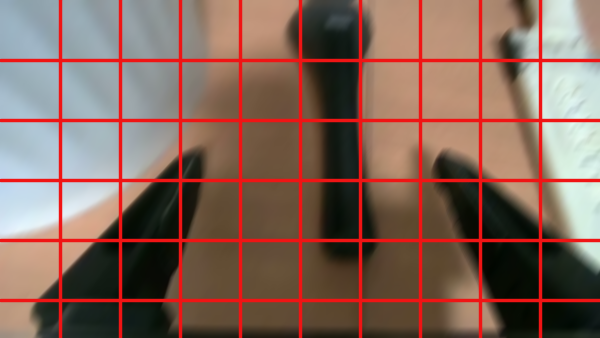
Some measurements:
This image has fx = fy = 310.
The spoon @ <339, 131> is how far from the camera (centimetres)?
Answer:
~14.5 cm.
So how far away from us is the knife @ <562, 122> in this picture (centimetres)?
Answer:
~15.7 cm.
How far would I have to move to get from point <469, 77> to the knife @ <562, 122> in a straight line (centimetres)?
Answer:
~5.2 cm.
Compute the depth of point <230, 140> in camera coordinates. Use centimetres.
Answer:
~15.2 cm.
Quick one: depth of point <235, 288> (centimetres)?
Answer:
~12.5 cm.
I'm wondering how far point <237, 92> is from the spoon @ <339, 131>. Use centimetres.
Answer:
~6.0 cm.
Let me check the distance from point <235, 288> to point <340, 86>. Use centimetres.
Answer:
~10.5 cm.
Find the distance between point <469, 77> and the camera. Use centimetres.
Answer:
~17.5 cm.
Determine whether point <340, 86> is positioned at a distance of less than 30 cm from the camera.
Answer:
Yep.
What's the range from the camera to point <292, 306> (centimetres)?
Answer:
~12.4 cm.
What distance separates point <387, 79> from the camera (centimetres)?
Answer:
~17.1 cm.
